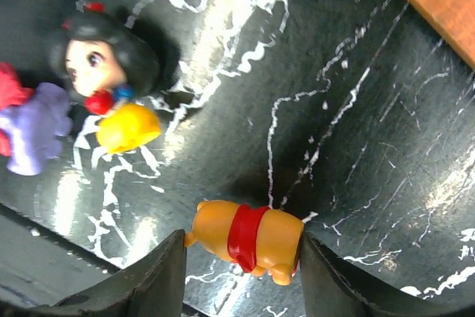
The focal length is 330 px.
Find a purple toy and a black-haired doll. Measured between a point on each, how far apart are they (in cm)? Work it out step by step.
Purple toy: at (32, 124), depth ≈ 13.9 cm
Black-haired doll: at (107, 67), depth ≈ 11.9 cm
Offset in the image plane ≈ 4.4 cm
Depth offset = 13.9 - 11.9 = 2.0 cm
Straight-line distance = √(offset in the image plane² + depth offset²) = √(4.4² + 2.0²) = 4.8 cm
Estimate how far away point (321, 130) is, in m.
0.137
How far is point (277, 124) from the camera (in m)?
0.141
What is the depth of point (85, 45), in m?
0.118
